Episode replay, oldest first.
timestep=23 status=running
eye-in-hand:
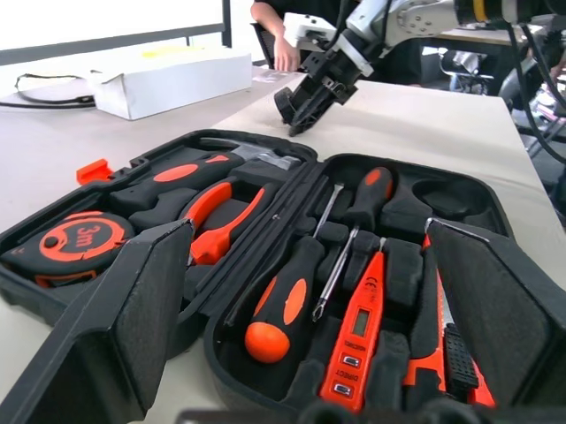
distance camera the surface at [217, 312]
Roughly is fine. 166 millimeters
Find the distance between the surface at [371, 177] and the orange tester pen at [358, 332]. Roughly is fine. 159 millimeters
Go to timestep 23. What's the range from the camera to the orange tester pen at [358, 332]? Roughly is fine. 167 millimeters
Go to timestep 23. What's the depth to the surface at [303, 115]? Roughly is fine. 419 millimeters
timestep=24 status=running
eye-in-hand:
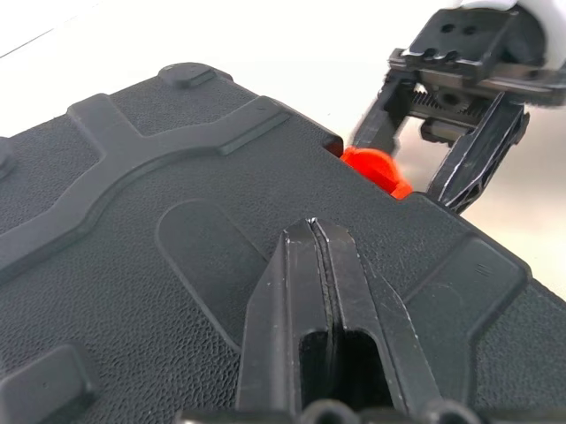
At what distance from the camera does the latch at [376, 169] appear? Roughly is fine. 132 millimeters
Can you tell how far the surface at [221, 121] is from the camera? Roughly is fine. 133 millimeters
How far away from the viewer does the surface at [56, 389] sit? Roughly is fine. 76 millimeters
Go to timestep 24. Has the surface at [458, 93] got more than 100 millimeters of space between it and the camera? yep
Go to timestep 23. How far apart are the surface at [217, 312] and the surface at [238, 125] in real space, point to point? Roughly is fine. 338 millimeters
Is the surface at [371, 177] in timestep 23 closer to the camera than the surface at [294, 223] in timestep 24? nope
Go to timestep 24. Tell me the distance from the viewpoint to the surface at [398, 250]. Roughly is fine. 98 millimeters
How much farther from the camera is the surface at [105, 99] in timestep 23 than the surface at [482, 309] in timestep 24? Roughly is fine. 401 millimeters
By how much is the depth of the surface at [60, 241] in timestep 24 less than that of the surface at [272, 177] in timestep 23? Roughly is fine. 189 millimeters
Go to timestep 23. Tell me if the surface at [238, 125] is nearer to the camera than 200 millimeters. nope
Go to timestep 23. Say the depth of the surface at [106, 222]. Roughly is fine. 224 millimeters
